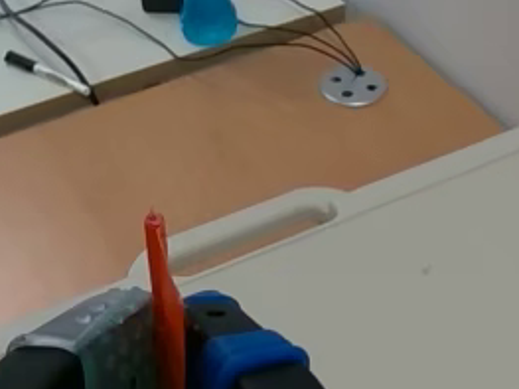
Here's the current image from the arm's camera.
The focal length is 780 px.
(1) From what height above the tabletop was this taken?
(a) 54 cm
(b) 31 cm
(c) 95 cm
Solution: b
